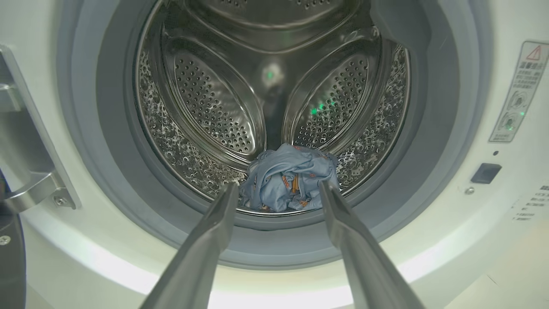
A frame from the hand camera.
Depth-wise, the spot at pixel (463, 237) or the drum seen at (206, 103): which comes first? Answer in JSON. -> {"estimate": "spot at pixel (463, 237)"}
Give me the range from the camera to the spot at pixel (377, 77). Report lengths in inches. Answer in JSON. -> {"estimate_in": 15}
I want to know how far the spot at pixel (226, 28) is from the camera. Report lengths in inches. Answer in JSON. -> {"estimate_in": 14}
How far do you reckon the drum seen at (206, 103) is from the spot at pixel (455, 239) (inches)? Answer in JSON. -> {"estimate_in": 17}
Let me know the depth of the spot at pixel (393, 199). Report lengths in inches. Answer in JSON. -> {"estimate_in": 8}
